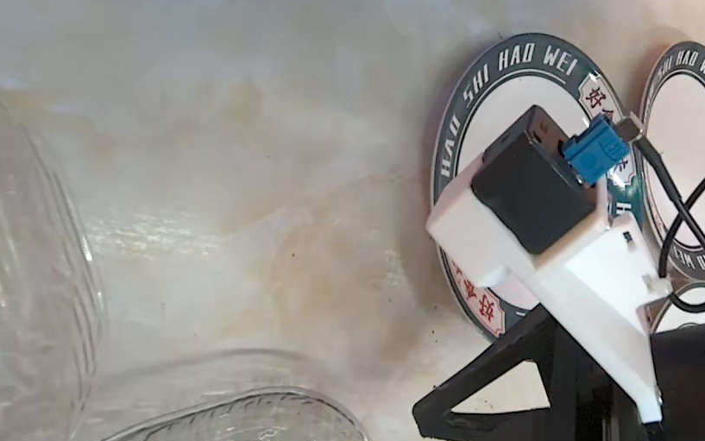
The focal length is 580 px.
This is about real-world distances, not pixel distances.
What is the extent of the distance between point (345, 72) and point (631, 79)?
0.784 feet

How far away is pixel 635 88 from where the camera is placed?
0.397 m

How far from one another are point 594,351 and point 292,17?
7.38 inches

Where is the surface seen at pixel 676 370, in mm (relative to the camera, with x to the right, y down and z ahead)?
(106, 47, 176)

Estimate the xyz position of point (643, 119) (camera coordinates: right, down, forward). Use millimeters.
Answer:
(210, -68, 381)

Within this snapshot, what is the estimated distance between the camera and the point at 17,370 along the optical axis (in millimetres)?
230

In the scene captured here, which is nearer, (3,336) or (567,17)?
(3,336)

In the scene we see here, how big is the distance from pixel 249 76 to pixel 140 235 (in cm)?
7.2

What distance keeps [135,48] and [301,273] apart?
10.6 cm

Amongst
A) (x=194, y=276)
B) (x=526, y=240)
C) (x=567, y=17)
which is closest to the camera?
(x=526, y=240)

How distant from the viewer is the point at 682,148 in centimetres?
41.5

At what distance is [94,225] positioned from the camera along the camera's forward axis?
0.781 ft

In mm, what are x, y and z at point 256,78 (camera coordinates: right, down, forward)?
(-38, -58, 263)

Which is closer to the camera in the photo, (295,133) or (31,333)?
(31,333)

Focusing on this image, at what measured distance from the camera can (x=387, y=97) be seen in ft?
0.962

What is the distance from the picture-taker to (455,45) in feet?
1.026

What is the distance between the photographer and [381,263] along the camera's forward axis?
293 mm

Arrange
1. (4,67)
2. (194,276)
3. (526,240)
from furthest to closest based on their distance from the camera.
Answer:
(194,276), (4,67), (526,240)

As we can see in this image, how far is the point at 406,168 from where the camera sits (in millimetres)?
298

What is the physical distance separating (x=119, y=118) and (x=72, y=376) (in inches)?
3.34

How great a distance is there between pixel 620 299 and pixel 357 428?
15.5 cm

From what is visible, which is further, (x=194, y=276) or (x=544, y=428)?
(x=194, y=276)

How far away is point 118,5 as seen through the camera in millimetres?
240
